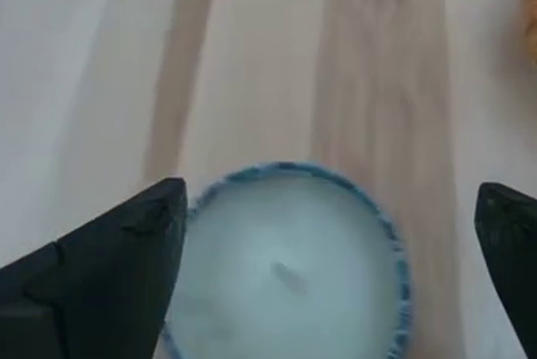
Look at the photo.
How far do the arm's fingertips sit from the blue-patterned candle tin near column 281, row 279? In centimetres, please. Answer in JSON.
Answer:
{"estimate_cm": 2.7}
